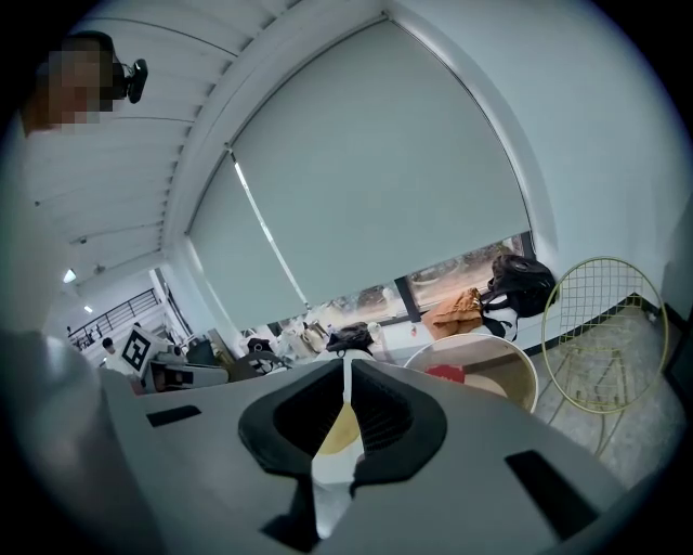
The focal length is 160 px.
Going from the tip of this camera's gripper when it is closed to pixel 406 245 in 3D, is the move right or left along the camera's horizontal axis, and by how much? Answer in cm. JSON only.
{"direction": "right", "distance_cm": 37.4}

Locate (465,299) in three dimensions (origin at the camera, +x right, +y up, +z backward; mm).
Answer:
(719, -130, -856)

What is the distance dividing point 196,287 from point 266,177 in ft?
7.198

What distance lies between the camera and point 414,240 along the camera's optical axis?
91.7 cm

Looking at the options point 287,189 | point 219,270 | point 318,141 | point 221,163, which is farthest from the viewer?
point 219,270

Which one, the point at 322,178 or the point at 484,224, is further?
the point at 322,178

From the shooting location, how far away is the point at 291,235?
1.243 meters

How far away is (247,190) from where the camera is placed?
4.151 ft

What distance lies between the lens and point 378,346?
3.600 ft

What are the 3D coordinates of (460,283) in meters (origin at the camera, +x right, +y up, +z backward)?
(0.901, -0.041, -1.130)

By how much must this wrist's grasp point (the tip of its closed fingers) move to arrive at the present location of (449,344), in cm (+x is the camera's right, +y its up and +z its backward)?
(56.9, -30.4, -65.6)

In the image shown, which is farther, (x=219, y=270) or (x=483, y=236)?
(x=219, y=270)

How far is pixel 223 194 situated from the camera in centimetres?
140.6

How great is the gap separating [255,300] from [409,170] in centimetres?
194.2

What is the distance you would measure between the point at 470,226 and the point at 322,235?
37.32 inches

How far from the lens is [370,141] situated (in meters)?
0.800

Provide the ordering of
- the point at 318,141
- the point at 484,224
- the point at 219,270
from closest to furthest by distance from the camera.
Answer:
the point at 484,224 → the point at 318,141 → the point at 219,270

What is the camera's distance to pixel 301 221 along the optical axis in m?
1.167

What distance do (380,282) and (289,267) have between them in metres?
0.782

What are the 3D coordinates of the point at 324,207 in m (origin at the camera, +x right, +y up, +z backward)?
(-0.149, 0.484, -1.061)

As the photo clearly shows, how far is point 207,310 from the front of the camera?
7.031 ft

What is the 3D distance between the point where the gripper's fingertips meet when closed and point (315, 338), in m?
1.407

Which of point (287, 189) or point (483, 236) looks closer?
point (483, 236)

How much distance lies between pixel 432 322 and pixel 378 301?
0.737 m

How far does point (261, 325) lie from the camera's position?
1.911 meters

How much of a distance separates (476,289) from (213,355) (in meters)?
2.687

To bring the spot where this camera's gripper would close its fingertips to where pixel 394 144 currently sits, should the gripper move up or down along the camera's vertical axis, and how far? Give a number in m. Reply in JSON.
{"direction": "up", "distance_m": 0.818}
